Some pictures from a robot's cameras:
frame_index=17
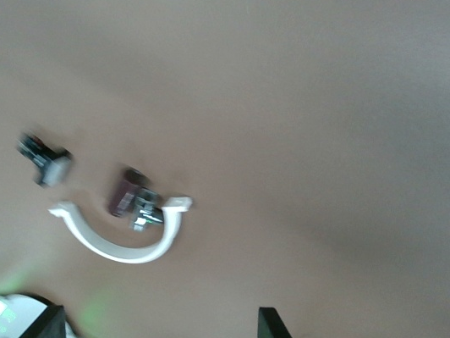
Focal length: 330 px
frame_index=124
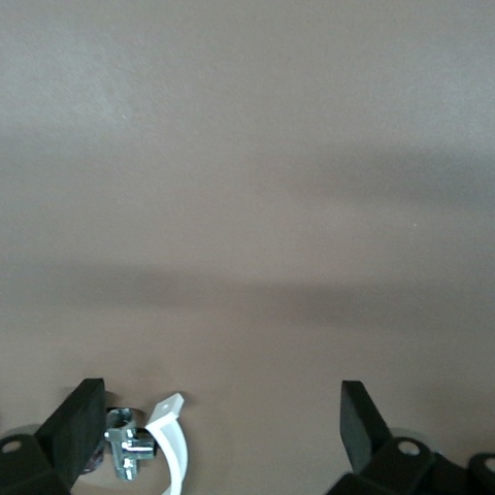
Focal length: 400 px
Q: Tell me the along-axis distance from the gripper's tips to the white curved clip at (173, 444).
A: 13.8cm
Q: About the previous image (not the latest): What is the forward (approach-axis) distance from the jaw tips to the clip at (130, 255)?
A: 30.0cm
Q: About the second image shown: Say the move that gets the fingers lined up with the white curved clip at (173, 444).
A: left by 4.8cm, then down by 10.1cm
